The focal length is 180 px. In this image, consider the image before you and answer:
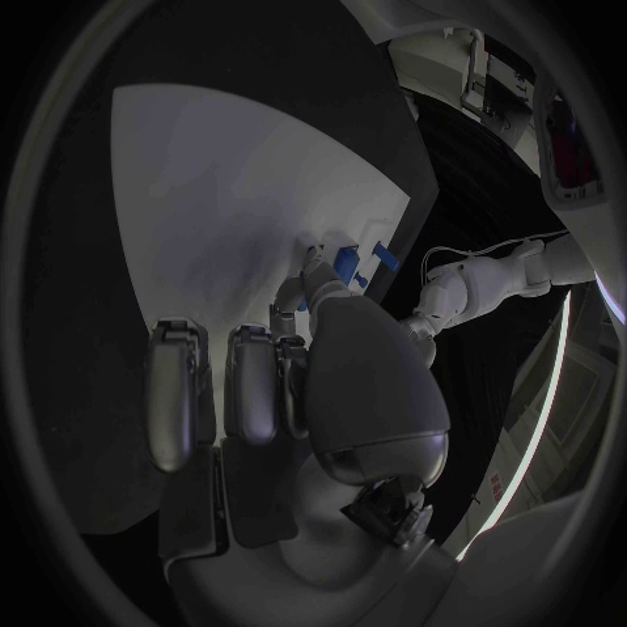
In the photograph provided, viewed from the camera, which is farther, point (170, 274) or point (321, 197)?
point (321, 197)

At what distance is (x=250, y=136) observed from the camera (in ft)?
0.219

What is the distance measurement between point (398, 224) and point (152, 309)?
14.86 inches

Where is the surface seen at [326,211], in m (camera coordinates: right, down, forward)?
(0.011, -0.069, 0.140)

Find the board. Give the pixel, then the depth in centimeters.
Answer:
(236, 183), 7.6 centimeters

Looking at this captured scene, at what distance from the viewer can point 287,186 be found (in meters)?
0.100

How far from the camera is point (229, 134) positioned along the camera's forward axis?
0.059m

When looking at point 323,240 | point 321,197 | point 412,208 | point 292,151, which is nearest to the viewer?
point 292,151

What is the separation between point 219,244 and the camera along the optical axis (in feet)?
0.287

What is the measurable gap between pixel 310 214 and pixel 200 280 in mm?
88

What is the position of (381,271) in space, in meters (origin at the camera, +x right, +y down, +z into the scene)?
(0.163, -0.080, 0.400)

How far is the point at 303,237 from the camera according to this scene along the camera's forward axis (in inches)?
5.42

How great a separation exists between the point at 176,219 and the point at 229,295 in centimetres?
5.7

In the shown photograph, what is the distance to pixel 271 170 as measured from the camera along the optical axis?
8.6cm

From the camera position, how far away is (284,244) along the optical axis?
0.127m

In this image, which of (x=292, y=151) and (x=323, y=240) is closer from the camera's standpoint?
(x=292, y=151)

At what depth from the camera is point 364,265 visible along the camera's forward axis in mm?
265
